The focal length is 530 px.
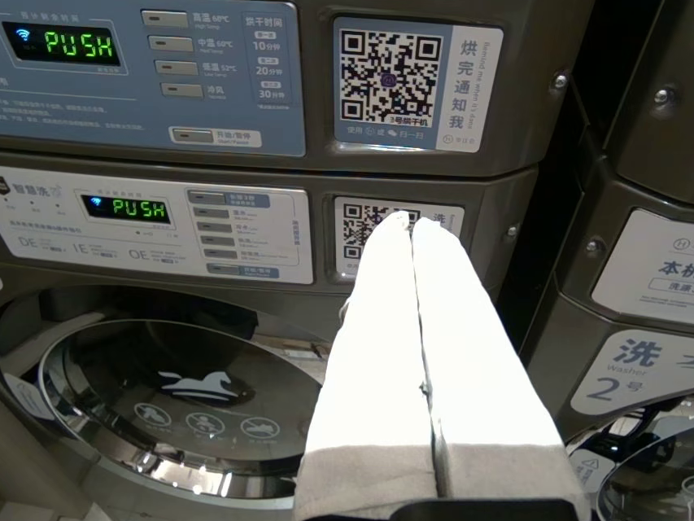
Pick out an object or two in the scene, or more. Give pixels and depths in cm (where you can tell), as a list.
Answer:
- small code sticker [362, 223]
- control panel [149, 223]: 45.2 cm

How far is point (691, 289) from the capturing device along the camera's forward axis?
0.432 meters

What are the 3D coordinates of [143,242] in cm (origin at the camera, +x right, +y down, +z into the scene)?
(-17.7, -1.5, 46.9)

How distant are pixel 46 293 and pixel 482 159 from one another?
1.587 ft

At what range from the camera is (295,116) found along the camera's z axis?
0.365 meters

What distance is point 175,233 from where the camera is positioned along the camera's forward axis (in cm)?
45.7

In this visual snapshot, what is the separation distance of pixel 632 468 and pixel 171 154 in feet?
2.199

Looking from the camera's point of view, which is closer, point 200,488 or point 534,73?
point 534,73

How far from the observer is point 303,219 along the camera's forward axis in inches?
17.14

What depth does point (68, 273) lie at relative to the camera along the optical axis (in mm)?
517

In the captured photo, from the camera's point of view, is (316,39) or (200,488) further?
(200,488)

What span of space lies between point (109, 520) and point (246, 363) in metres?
0.835

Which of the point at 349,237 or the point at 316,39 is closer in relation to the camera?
the point at 316,39

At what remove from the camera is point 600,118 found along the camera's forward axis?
409mm

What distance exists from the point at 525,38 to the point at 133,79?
0.252 metres

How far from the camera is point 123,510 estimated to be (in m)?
1.076

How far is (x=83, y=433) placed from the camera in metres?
0.804

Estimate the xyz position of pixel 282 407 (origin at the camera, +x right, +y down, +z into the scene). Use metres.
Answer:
(-0.085, 0.194, 0.706)
